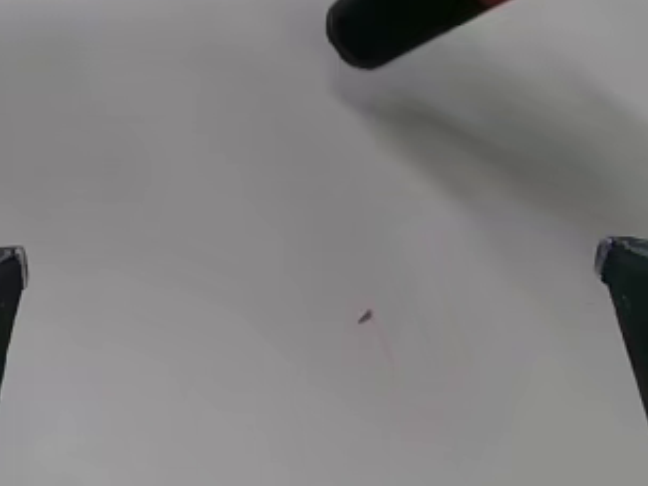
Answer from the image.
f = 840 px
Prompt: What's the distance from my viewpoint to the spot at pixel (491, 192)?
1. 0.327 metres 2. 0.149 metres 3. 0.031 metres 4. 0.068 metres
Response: 1

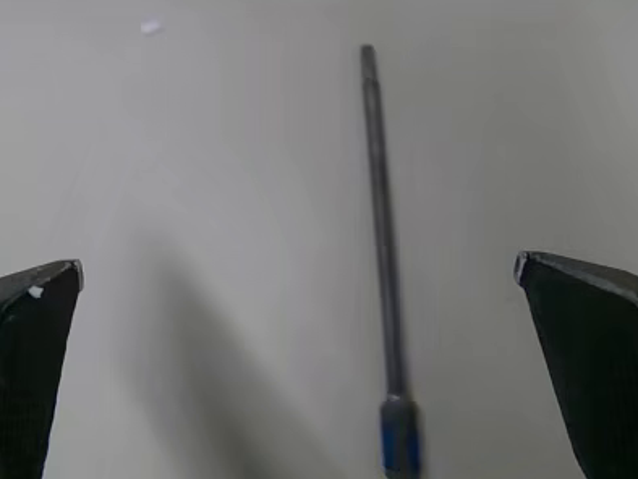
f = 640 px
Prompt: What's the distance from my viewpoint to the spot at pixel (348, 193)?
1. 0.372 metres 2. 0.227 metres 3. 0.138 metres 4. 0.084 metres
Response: 3

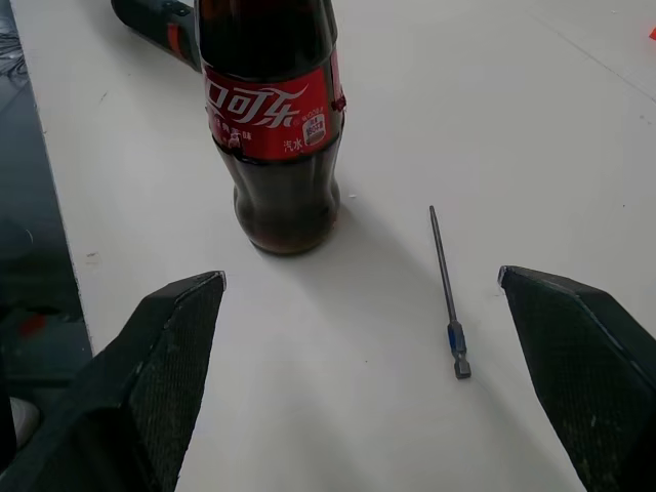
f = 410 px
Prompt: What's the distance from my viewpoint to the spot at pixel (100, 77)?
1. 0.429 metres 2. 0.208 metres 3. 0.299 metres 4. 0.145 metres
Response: 3

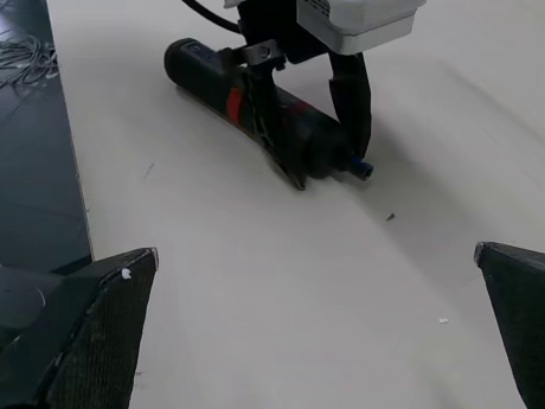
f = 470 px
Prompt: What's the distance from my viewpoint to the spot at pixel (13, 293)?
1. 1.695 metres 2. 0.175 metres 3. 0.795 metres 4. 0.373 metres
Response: 4

